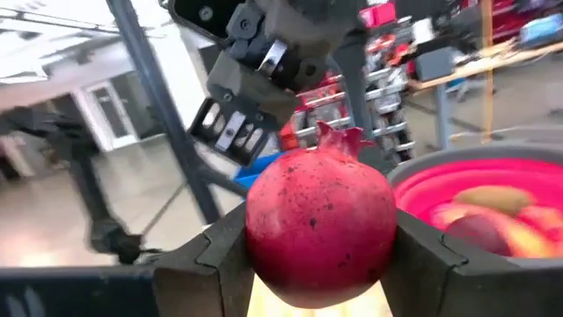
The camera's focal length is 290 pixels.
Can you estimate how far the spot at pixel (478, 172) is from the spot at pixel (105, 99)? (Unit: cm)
570.8 centimeters

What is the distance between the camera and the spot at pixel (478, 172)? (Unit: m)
0.324 meters

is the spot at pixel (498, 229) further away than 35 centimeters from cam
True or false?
False

